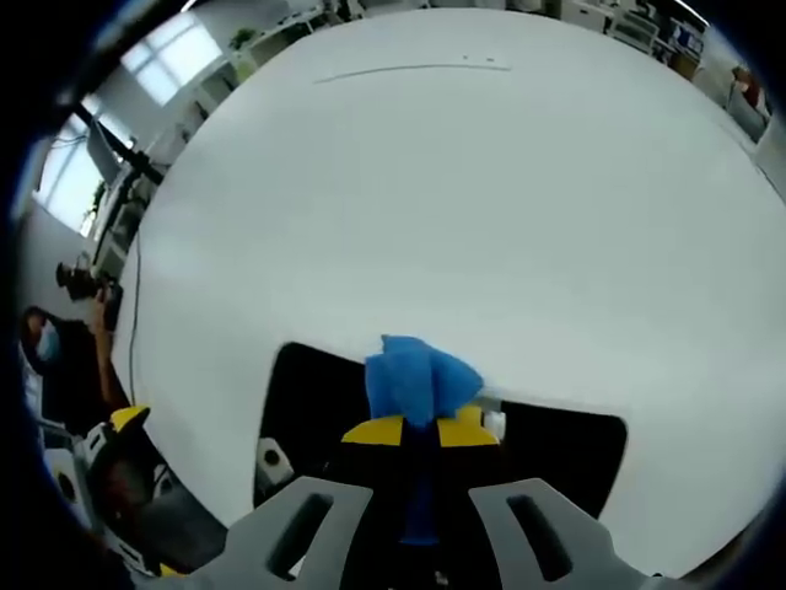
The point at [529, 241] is 0 centimetres above the work surface.
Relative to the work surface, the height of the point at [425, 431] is 4 centimetres.
